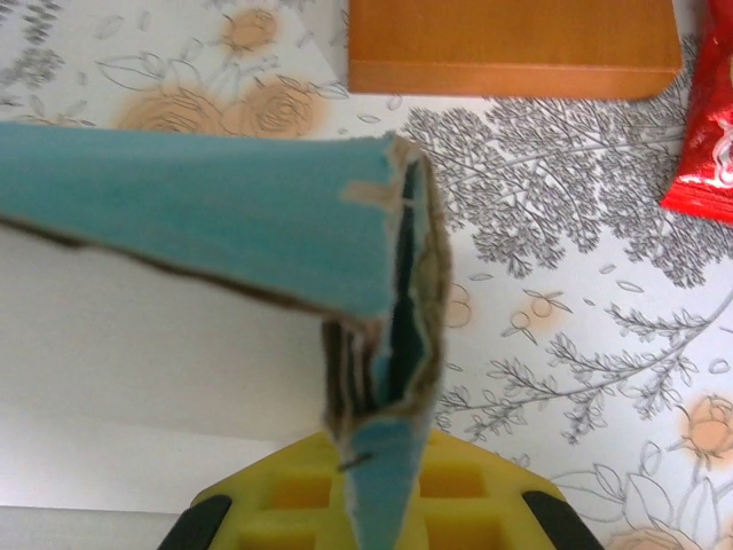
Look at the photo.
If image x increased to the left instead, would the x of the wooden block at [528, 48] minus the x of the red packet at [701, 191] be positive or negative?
positive
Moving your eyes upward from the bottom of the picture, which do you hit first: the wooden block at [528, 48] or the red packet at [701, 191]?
the red packet
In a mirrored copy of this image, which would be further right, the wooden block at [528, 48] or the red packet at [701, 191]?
the wooden block
